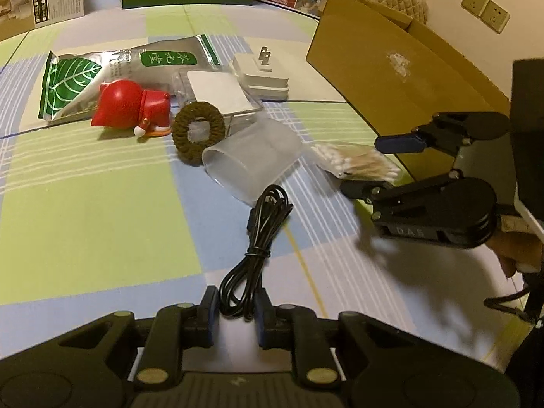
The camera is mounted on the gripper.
Before I do anything, I need to know how wide the plastic cup at (252, 164) is. -> 48 millimetres
Let me know the depth of the checked tablecloth at (71, 218). -> 184 millimetres
